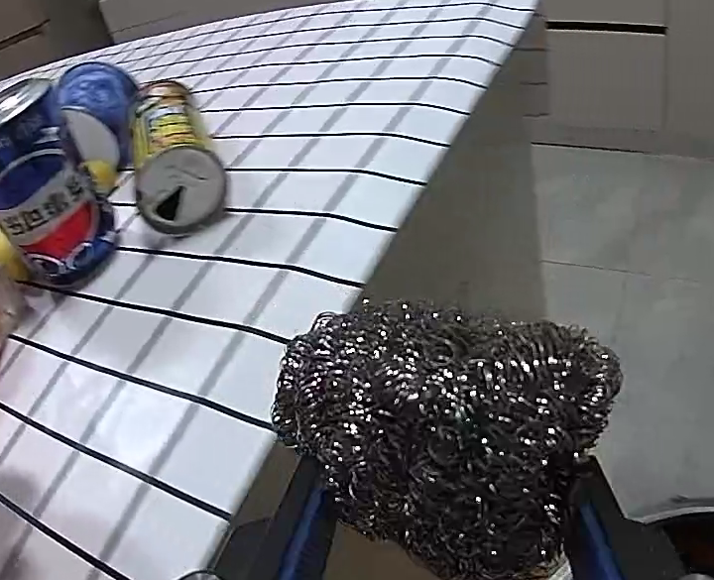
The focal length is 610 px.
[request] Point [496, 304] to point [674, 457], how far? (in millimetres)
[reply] 709
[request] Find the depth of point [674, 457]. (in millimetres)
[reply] 1003
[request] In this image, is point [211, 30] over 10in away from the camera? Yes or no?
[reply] yes
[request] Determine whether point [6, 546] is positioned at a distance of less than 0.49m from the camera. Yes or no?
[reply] yes
